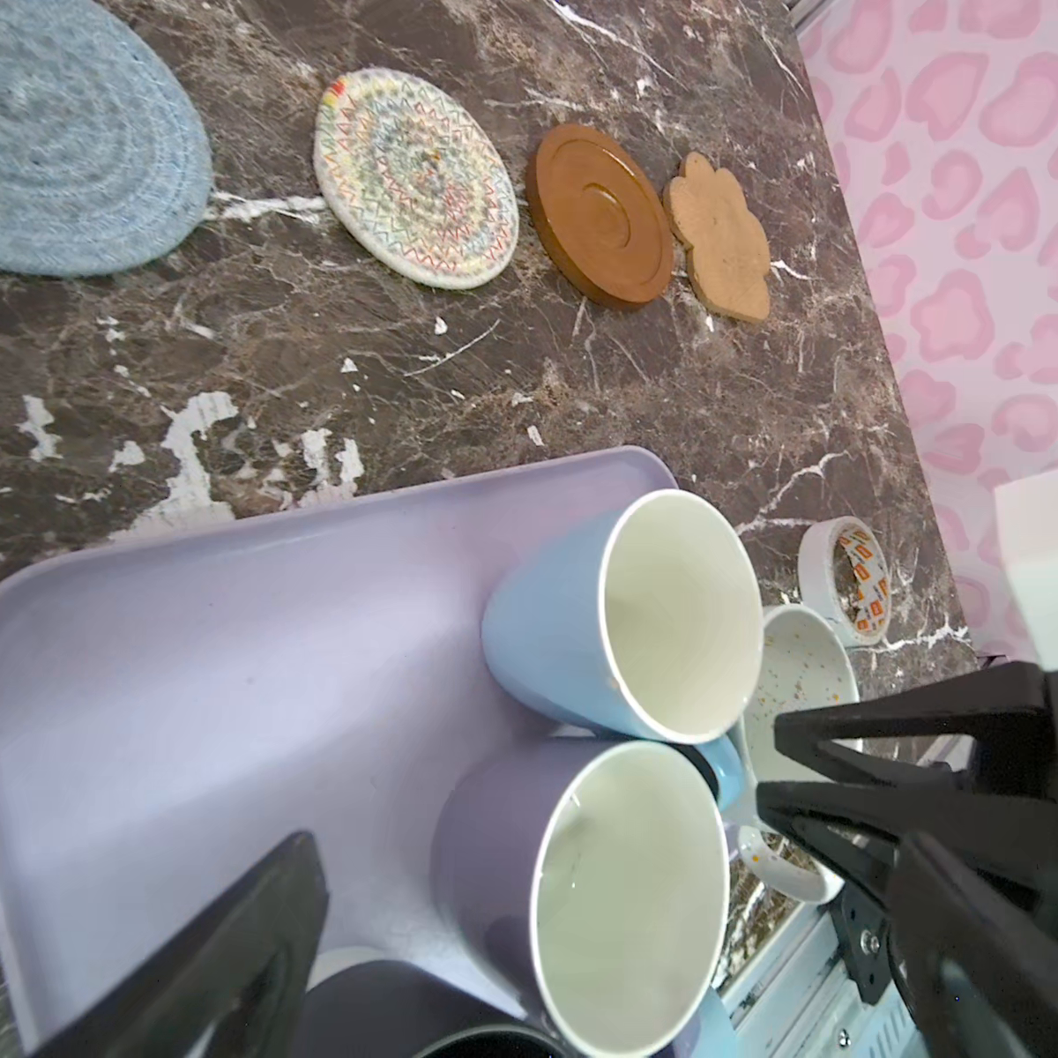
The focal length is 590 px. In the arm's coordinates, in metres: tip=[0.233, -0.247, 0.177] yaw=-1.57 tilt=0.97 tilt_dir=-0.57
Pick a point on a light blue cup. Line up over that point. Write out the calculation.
Light blue cup: at (603, 644)
Spot straight below the gripper: (312, 788)
Error right in the image ≈ 0.051 m
Error up in the image ≈ 0.042 m
Image right, in the arm's axes = (cos(yaw), sin(yaw)) = (cos(-1.57), sin(-1.57)) = (0.001, -1.000)
Image up, in the arm's axes = (-sin(yaw), cos(yaw)) = (1.000, 0.001)
Move = error right · image right + error up · image up = 0.051 · (0.001, -1.000) + 0.042 · (1.000, 0.001) = (0.042, -0.051) m
Target = tip + move = (0.233, -0.247) + (0.042, -0.051) = (0.275, -0.298) m
Length of the move = √(0.042² + (-0.051)²) = 0.066 m
Lined up to begin with (within 0.02 m)? 0.066 ≥ 0.02, so no
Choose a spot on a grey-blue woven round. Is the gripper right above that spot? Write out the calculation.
Grey-blue woven round: at (3, 122)
Spot straight below the gripper: (312, 788)
Error right in the image ≈ -0.124 m
Error up in the image ≈ 0.199 m
Image right, in the arm's axes = (cos(yaw), sin(yaw)) = (cos(-1.57), sin(-1.57)) = (0.001, -1.000)
Image up, in the arm's axes = (-sin(yaw), cos(yaw)) = (1.000, 0.001)
Move = error right · image right + error up · image up = -0.124 · (0.001, -1.000) + 0.199 · (1.000, 0.001) = (0.199, 0.124) m
Target = tip + move = (0.233, -0.247) + (0.199, 0.124) = (0.432, -0.123) m
Length of the move = √(0.199² + 0.124²) = 0.234 m
Lined up (within 0.02 m)? 0.234 ≥ 0.02, so no
